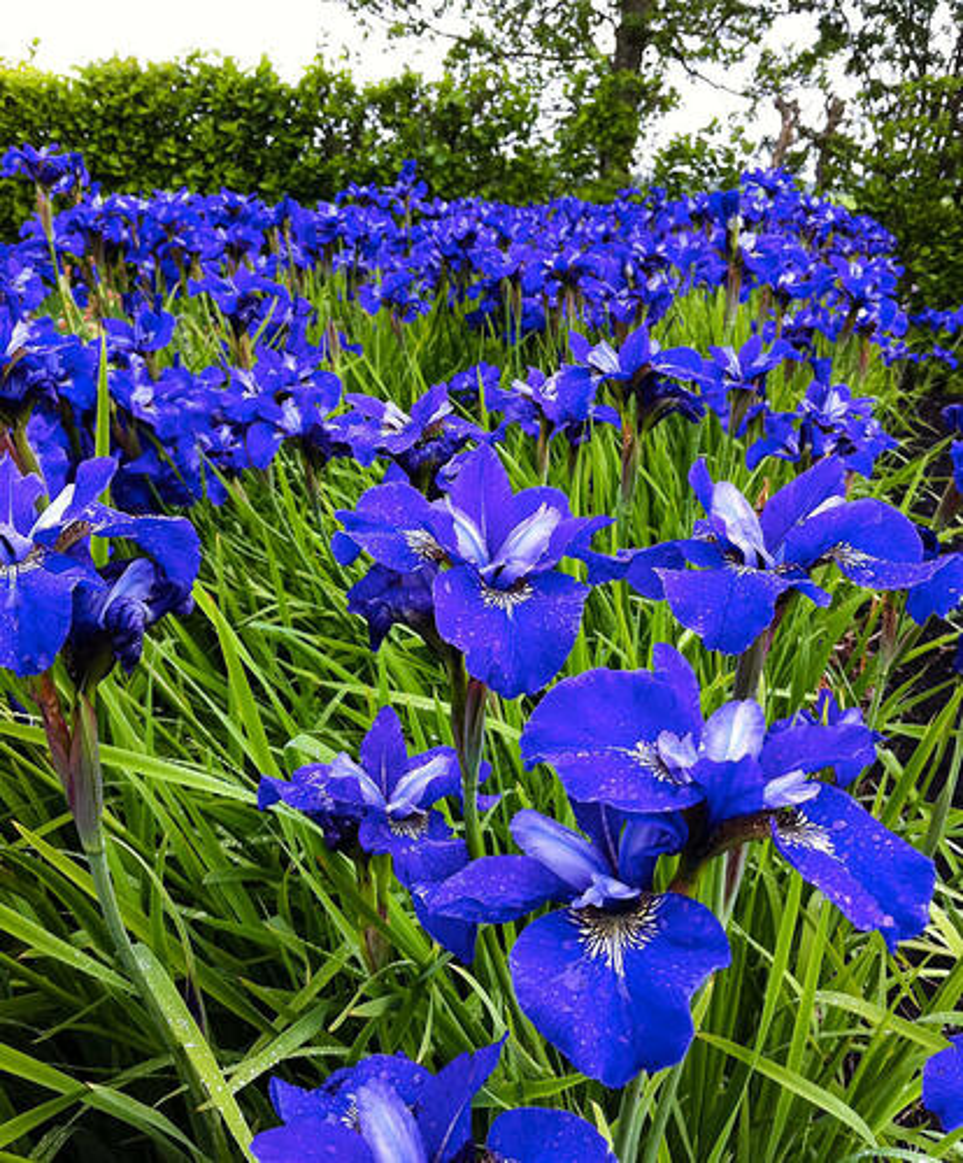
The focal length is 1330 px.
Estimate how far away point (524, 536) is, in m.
0.394
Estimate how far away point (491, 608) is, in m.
0.375
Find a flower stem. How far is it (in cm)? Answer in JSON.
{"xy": [468, 745], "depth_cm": 41.2}
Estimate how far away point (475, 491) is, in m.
0.404
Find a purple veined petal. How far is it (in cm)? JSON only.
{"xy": [617, 982], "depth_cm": 28.4}
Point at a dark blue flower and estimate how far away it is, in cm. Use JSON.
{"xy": [736, 782], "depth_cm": 29.4}
